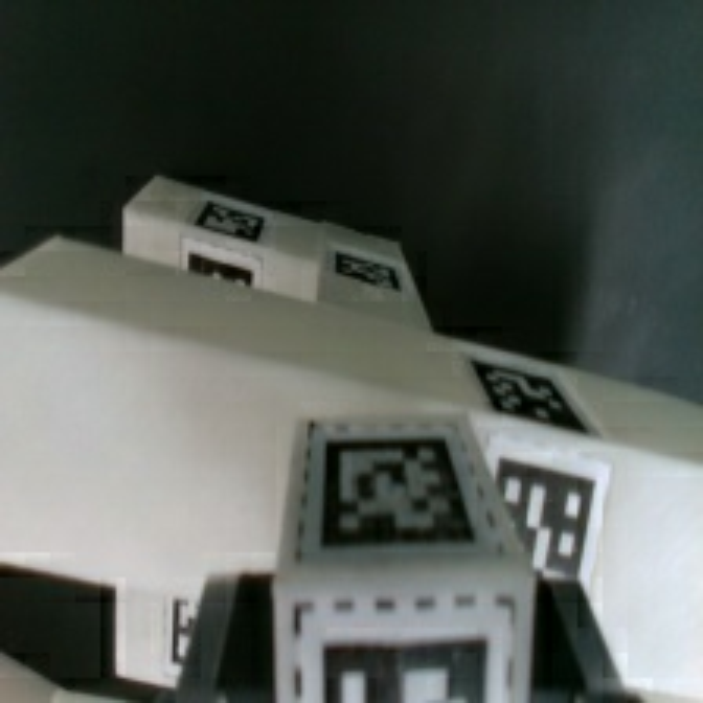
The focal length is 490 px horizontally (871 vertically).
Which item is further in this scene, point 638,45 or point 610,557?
point 638,45

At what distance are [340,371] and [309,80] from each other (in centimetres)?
10.2

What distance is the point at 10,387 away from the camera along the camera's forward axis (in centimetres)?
8.9

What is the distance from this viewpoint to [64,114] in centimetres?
17.6

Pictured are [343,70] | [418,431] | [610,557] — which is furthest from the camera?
[343,70]

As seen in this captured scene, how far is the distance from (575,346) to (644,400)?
0.08m

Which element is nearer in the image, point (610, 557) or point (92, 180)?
point (610, 557)

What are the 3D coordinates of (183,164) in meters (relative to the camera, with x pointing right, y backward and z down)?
(-0.063, -0.181, -0.037)

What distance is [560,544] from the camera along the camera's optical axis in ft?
0.33

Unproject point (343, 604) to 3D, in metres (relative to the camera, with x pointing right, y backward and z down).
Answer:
(-0.002, -0.059, 0.017)

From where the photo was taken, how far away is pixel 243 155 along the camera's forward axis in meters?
0.18

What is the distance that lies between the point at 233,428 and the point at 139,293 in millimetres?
26

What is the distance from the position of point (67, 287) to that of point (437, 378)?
7.3 centimetres

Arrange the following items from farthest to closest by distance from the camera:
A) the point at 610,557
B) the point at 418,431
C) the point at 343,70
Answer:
1. the point at 343,70
2. the point at 610,557
3. the point at 418,431

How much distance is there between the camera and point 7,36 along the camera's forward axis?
17.1 cm

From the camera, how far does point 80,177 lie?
18.0 centimetres

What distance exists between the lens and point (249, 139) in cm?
18.1

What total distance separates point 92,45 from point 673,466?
18.6 centimetres

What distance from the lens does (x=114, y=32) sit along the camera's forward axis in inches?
6.80

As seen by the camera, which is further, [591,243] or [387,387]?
[591,243]

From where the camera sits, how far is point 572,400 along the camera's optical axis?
0.11 metres

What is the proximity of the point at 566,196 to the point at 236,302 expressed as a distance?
137mm

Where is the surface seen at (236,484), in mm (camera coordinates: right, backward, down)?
(-23, -94, 15)
